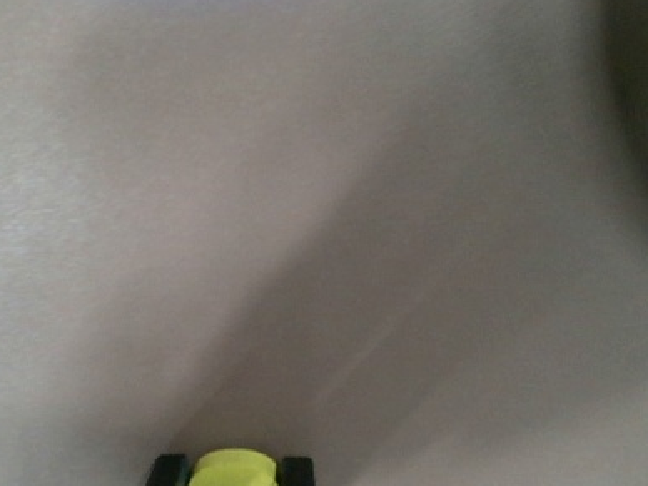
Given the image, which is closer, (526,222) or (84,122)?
(84,122)

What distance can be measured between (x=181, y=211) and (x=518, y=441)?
104mm

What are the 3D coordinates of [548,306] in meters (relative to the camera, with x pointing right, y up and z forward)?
(0.056, -0.016, 0.165)

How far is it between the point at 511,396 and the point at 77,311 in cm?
11.0

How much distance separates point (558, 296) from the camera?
165 millimetres

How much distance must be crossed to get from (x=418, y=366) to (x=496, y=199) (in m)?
0.04

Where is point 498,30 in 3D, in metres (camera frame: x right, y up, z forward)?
(0.040, 0.049, 0.152)

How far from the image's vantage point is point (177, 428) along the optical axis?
0.506 ft

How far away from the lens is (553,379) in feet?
0.55

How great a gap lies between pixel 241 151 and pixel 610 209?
9.1 cm

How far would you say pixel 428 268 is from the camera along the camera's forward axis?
158mm

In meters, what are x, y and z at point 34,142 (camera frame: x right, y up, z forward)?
(-0.064, 0.022, 0.139)

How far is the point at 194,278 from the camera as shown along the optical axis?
14.9 cm

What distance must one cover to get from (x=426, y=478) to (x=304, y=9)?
0.12 metres

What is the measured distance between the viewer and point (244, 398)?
156 mm

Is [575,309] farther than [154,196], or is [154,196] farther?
[575,309]

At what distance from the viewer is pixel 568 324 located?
0.17 metres

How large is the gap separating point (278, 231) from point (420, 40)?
5.4cm

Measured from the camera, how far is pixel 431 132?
6.04 inches

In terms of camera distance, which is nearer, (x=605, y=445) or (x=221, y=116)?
(x=221, y=116)

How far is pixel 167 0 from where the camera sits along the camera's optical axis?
0.458ft
